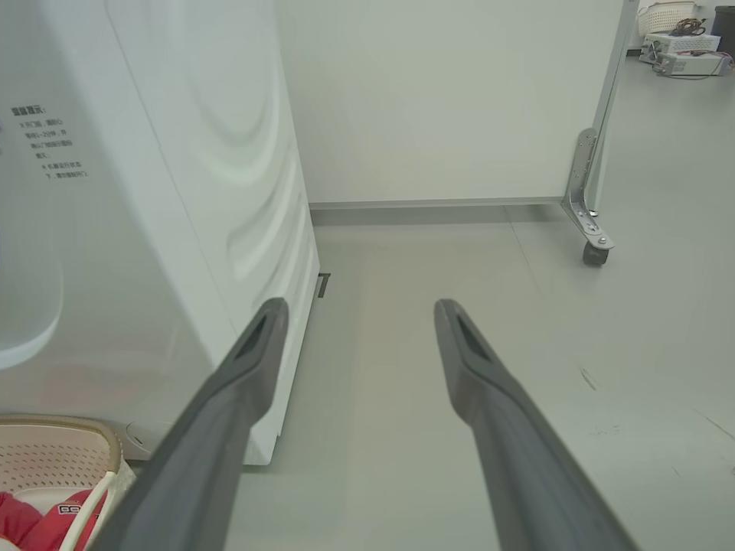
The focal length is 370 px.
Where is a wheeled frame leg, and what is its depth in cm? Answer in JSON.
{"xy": [600, 243], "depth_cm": 73.1}
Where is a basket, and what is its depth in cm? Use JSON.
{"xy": [31, 456], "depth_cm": 45.4}
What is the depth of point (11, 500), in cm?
45.2
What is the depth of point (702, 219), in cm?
85.0
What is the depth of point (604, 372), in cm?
56.2
